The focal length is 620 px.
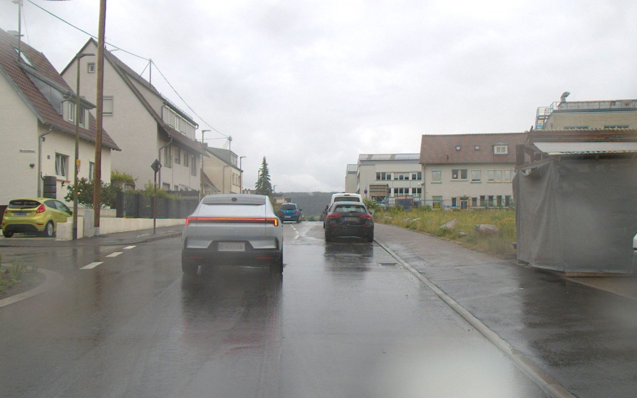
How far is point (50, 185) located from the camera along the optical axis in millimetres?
28551

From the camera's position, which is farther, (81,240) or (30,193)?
(30,193)

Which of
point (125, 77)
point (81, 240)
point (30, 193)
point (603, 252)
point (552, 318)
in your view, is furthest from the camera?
point (125, 77)

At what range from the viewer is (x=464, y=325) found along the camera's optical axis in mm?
7617

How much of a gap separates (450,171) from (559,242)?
68.0 m

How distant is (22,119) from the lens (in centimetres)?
2800

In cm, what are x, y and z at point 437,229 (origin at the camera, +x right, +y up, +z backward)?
(480, -119, -2492)

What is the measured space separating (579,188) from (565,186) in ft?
0.78

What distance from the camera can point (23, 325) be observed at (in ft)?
91.3

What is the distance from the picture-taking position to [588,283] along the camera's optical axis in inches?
390

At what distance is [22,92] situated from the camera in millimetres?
28091

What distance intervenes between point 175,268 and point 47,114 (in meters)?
20.7

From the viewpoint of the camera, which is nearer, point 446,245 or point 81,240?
point 446,245

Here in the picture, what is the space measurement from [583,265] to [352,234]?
12.3 metres

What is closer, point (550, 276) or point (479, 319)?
point (479, 319)

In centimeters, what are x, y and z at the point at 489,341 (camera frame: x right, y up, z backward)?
(188, -149, -677)

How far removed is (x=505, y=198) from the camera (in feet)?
250

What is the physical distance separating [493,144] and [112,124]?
49.0m

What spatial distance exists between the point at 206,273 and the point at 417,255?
7.10 m

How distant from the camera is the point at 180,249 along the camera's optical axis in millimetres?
11333

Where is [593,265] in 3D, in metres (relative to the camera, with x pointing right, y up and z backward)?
(4.81, -1.12, -10.69)

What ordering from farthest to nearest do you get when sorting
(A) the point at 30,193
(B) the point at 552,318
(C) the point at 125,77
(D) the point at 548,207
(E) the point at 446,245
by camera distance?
(C) the point at 125,77
(A) the point at 30,193
(E) the point at 446,245
(D) the point at 548,207
(B) the point at 552,318

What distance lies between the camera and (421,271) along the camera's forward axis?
1298 cm
